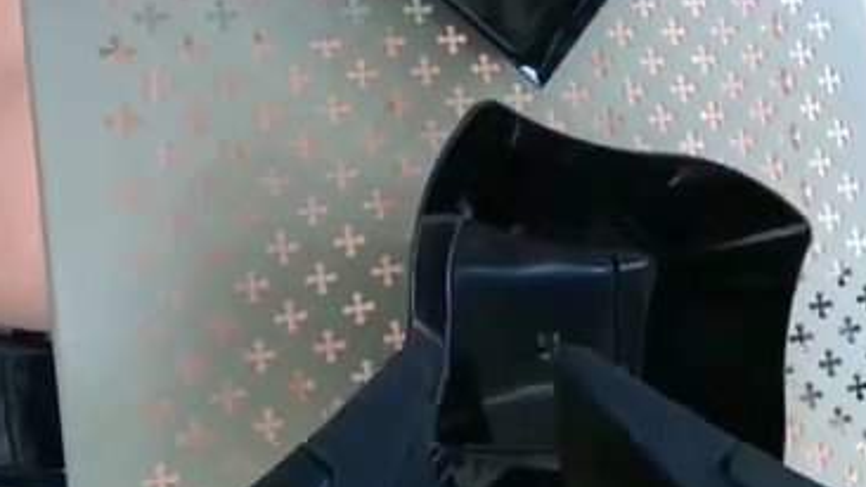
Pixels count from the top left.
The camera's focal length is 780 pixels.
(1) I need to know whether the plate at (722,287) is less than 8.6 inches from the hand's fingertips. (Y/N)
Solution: Y.
